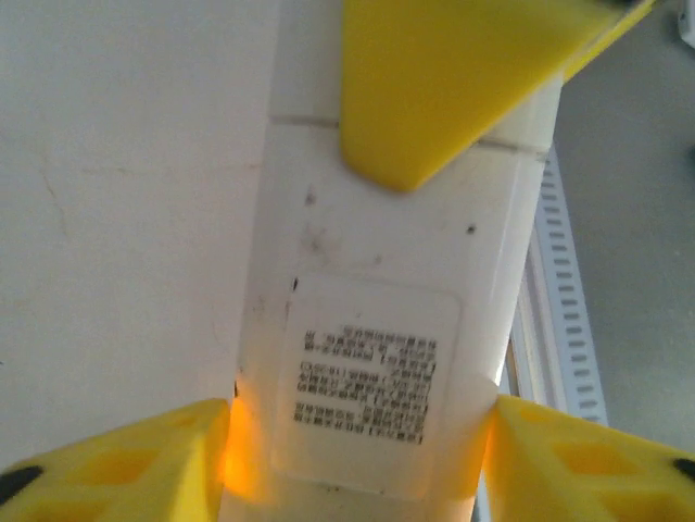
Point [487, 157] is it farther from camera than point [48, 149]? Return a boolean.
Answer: False
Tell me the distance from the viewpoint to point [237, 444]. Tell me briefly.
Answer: It's 8.9cm away.
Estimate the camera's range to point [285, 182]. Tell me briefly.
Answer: Close to 8.2cm.
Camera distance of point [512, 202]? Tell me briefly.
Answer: About 8.0cm from the camera.
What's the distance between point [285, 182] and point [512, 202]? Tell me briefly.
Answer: Best guess: 4.3cm.
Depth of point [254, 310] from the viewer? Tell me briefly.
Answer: Around 8.6cm.
